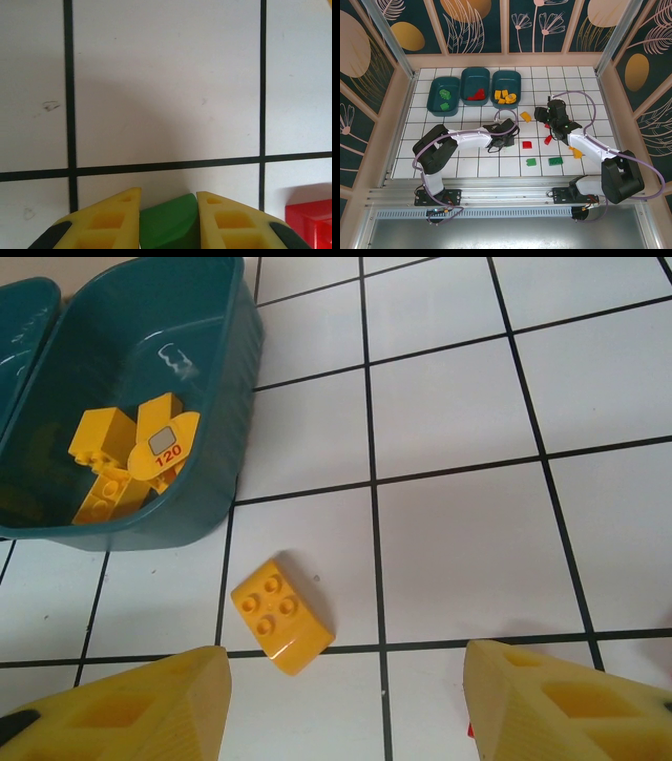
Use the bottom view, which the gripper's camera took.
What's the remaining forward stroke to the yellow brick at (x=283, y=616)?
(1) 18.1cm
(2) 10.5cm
2

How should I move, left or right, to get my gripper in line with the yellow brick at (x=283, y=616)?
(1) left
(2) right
1

